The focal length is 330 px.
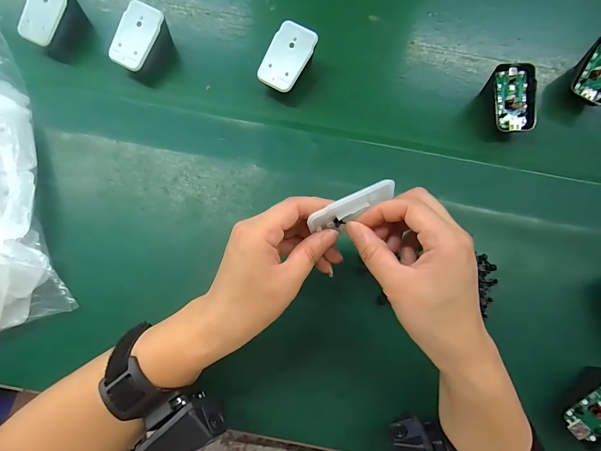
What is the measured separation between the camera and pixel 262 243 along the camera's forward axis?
0.21 metres

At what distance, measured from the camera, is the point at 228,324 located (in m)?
0.22

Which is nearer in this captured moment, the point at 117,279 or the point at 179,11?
the point at 117,279

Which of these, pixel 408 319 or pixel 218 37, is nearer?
pixel 408 319

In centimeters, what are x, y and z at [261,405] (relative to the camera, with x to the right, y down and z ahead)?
(-3.5, 16.1, 29.3)

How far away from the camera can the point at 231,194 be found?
1.103 ft

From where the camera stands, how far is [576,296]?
0.32m

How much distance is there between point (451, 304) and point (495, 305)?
14.8 centimetres

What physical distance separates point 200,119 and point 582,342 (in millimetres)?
449

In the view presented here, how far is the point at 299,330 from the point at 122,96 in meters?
0.32

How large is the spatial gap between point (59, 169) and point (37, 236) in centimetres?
7.5

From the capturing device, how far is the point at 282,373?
30.4 cm

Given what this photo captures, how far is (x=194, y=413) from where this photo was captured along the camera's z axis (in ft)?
0.73

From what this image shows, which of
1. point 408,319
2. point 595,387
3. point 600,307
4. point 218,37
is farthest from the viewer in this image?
point 218,37

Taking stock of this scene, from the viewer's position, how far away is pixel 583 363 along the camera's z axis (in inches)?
12.27

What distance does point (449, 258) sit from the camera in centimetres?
20.1

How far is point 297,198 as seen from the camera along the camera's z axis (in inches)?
9.20

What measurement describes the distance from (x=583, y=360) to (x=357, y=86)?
0.36 meters

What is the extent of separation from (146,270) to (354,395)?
229 millimetres

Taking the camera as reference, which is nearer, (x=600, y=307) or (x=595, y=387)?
(x=595, y=387)

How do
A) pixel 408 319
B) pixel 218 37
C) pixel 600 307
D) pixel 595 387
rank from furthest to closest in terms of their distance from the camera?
pixel 218 37 > pixel 600 307 > pixel 595 387 > pixel 408 319

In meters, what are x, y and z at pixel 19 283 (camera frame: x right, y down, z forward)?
(-0.248, 0.051, 0.289)

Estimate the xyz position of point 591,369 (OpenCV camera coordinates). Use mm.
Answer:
(268, 132, 301)
